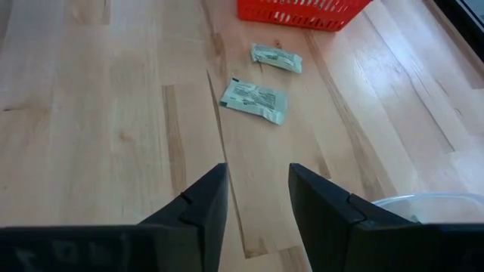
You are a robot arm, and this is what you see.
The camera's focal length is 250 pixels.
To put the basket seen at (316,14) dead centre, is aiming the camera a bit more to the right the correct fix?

Yes

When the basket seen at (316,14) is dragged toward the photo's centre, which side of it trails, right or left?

Right

